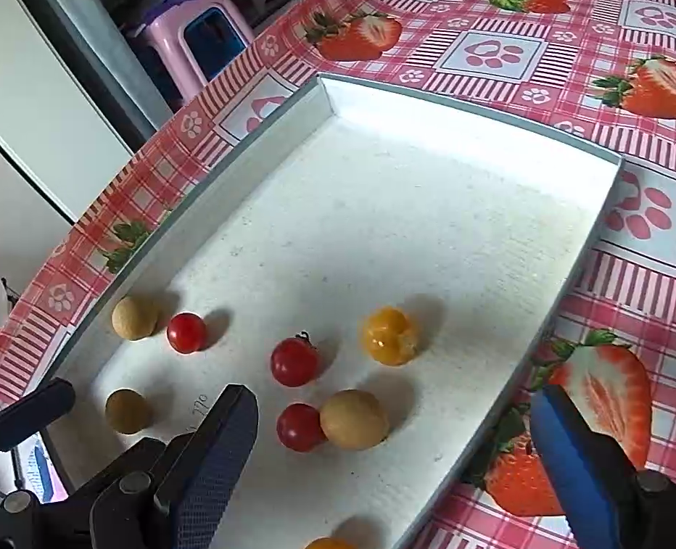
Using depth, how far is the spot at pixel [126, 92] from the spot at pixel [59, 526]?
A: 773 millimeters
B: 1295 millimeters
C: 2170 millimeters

B

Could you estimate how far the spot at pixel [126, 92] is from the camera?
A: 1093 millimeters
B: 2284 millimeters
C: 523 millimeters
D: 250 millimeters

A

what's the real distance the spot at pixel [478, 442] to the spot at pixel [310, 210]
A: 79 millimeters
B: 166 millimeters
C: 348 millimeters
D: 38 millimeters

B

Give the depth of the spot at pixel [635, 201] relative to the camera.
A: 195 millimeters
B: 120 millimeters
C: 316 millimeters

A

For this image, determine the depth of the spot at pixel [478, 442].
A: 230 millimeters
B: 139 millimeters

B

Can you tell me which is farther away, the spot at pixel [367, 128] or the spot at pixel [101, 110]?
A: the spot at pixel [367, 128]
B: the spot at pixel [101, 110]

B

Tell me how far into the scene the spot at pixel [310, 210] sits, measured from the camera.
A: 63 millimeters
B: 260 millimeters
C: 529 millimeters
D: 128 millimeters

B

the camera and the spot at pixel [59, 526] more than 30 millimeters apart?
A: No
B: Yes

B

